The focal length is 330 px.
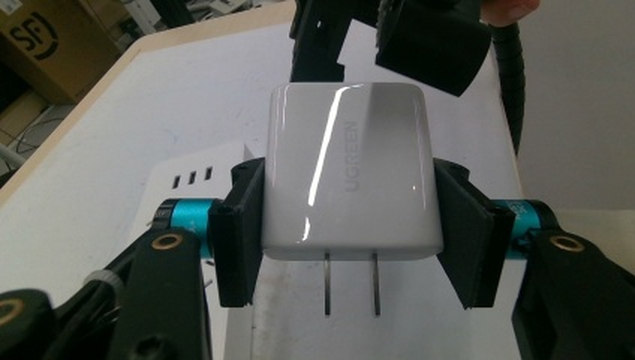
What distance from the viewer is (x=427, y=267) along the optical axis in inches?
7.35

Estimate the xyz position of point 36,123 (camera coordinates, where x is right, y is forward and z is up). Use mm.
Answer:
(-1838, 2108, 368)

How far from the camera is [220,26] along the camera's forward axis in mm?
500

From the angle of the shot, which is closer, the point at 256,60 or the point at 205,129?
the point at 205,129

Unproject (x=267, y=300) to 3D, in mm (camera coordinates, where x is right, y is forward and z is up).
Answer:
(-32, 203, -75)

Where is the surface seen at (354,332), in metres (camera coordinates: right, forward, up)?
(0.020, 0.177, -0.083)

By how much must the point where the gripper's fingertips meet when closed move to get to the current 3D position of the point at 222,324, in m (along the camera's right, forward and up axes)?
(-0.060, 0.057, -0.069)

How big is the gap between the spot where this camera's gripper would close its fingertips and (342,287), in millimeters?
99

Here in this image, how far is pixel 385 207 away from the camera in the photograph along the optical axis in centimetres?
7.5

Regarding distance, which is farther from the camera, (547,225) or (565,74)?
(565,74)

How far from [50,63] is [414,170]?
8.810 feet

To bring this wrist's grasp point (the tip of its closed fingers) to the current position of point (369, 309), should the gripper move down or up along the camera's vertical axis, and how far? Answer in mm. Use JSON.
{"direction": "down", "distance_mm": 65}

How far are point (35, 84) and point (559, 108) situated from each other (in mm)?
2863

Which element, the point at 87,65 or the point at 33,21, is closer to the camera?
the point at 33,21

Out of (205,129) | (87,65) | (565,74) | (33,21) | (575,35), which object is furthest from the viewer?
(87,65)

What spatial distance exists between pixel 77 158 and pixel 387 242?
43.1 cm

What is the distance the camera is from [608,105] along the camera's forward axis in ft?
3.272

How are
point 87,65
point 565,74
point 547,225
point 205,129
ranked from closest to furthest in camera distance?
point 547,225, point 205,129, point 565,74, point 87,65

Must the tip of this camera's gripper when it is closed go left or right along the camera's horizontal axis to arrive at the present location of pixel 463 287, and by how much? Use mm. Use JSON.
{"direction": "right", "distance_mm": 21}

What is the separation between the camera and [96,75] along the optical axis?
90.04 inches

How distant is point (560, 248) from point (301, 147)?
0.185 feet

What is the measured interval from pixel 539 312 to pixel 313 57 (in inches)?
5.23

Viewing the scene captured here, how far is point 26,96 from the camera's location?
2.112 meters

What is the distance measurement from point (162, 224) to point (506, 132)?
9.23 inches

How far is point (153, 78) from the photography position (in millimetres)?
451

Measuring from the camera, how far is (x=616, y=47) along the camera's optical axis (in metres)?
1.137

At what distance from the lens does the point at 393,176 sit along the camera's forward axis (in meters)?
0.077
